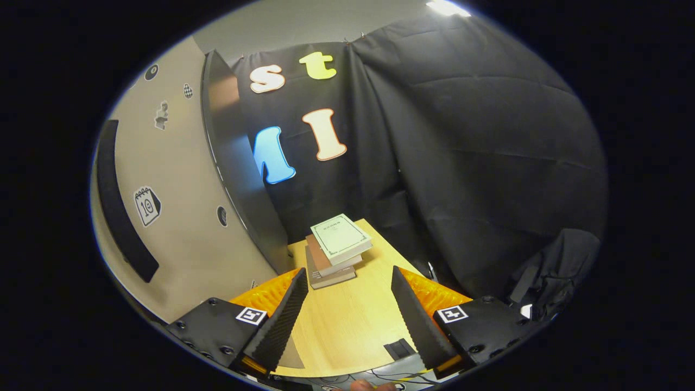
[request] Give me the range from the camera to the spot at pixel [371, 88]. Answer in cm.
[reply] 76.0 centimeters
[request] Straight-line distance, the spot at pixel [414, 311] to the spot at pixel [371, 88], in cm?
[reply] 102.4 centimeters
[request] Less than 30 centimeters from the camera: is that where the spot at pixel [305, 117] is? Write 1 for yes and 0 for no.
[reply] 0
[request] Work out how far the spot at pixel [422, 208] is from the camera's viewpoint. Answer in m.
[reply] 0.778 meters
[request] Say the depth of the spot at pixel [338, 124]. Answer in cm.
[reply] 83.6 centimeters
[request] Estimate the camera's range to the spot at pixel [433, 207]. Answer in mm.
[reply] 734 millimeters
